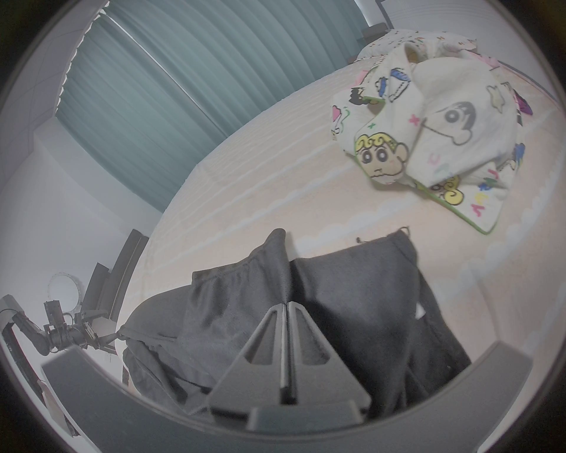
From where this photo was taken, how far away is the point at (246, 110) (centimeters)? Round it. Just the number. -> 115
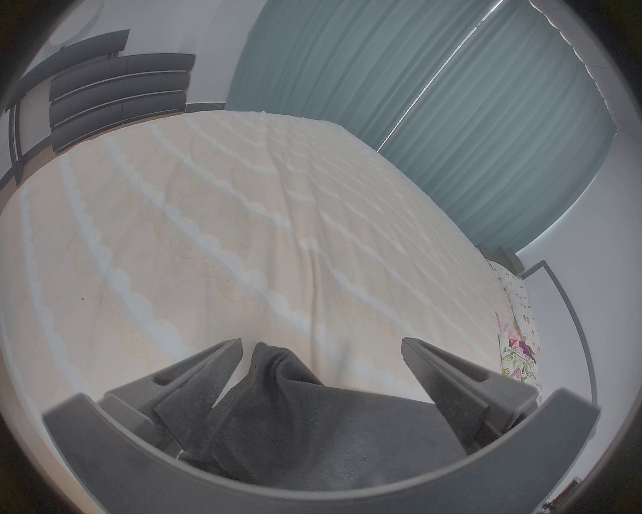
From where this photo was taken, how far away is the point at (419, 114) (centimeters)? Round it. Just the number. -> 93
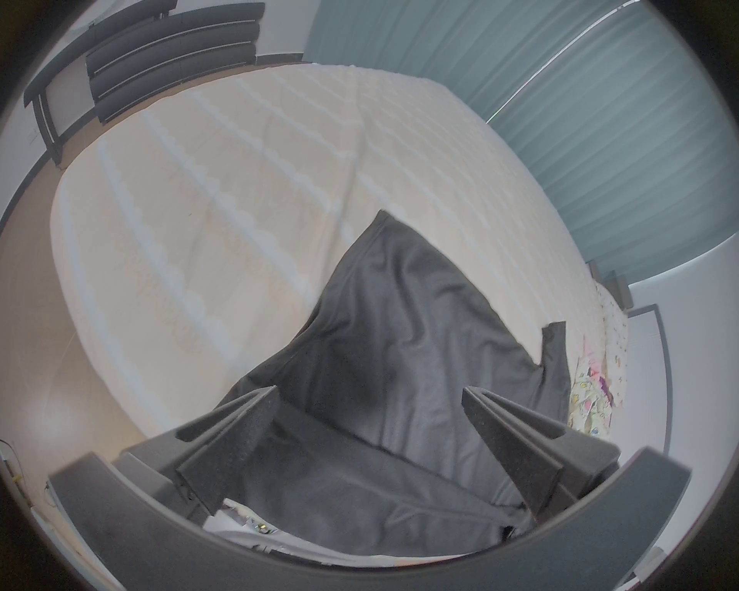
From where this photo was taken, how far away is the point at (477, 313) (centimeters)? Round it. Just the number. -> 23
